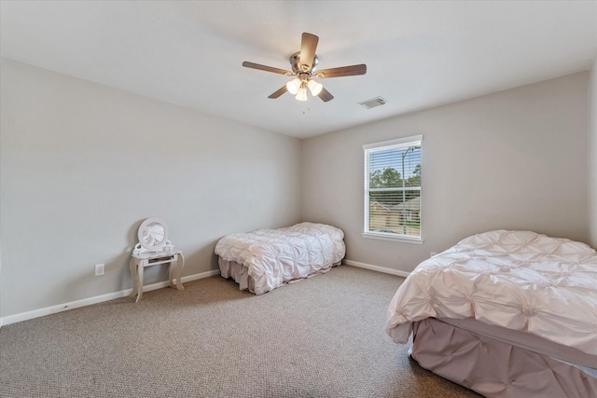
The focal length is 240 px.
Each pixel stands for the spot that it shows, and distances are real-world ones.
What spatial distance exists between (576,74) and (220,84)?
12.8ft

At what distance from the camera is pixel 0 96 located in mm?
2295

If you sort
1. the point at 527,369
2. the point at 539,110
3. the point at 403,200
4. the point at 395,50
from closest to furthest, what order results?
the point at 527,369 → the point at 395,50 → the point at 539,110 → the point at 403,200

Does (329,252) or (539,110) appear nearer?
(539,110)

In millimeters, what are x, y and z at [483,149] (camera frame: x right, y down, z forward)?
(2411, -644, 3068)

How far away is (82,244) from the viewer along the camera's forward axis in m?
2.70

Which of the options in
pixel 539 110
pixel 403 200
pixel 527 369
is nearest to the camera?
pixel 527 369

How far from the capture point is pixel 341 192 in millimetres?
4582

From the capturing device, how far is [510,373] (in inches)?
55.8

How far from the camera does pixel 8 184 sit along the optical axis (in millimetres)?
2322

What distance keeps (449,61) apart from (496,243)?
2.01 metres

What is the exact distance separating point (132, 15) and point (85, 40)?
0.68 meters

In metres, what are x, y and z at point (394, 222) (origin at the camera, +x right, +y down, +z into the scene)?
(1.61, 0.39, 3.97)

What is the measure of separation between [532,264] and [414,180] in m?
1.99

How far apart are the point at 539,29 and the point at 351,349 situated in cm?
300

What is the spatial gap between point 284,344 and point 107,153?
9.76 ft

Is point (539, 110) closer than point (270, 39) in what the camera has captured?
No

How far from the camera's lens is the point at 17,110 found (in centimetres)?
237

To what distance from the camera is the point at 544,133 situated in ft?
8.83

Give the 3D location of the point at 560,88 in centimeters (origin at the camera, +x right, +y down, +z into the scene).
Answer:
(289, -123, 261)

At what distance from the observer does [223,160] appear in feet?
13.0

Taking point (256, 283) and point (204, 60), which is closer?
point (204, 60)

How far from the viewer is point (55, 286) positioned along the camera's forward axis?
2.54 m
